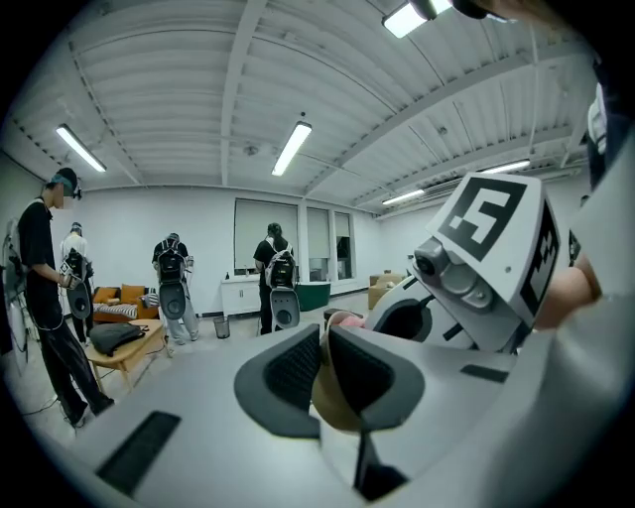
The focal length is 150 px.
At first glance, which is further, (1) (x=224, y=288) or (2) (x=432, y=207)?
(2) (x=432, y=207)

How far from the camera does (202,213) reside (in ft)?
8.621

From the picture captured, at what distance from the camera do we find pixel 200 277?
8.234 feet

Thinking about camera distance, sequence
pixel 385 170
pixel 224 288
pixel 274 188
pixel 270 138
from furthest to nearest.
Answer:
pixel 274 188
pixel 385 170
pixel 224 288
pixel 270 138

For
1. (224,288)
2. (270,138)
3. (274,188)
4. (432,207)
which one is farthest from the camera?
(432,207)

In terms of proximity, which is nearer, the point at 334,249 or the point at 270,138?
the point at 270,138

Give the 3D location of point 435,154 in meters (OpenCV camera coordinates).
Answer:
(2.067, -1.779, 2.006)

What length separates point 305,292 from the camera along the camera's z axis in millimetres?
3065

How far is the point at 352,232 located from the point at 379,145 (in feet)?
9.526

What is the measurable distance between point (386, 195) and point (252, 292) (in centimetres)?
425.9

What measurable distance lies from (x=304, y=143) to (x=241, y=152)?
1051mm

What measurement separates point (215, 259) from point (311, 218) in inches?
102.66

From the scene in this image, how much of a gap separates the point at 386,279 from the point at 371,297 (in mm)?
505

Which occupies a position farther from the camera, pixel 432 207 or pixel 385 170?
pixel 432 207

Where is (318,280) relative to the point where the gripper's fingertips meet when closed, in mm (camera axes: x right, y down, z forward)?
(-40, 728, 4090)

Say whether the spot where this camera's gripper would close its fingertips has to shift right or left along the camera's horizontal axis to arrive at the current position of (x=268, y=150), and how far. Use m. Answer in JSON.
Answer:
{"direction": "left", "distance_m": 0.758}

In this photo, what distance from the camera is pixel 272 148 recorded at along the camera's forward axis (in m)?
1.826

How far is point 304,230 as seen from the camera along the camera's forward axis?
387.8 centimetres

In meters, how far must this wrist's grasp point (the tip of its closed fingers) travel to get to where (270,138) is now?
2.588

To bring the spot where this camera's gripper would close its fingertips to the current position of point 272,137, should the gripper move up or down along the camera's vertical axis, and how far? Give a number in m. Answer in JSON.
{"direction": "up", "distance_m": 1.764}

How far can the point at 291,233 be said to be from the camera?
149.03 inches

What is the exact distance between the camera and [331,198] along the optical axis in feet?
13.579

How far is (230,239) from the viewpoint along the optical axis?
9.641ft

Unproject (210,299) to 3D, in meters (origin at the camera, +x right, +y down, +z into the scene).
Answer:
(-2.199, 0.934, 2.555)

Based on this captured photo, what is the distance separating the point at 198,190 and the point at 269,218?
173.3 cm

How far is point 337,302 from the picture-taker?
3.694 m

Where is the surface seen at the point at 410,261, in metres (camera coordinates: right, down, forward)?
(3.017, 0.288, 4.575)
